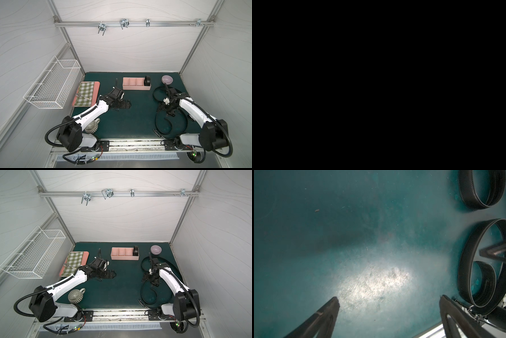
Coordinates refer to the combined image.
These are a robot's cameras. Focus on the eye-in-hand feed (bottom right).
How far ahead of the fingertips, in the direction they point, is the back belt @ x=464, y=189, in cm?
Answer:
approx. 24.4 centimeters
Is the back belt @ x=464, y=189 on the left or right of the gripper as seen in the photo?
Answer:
right
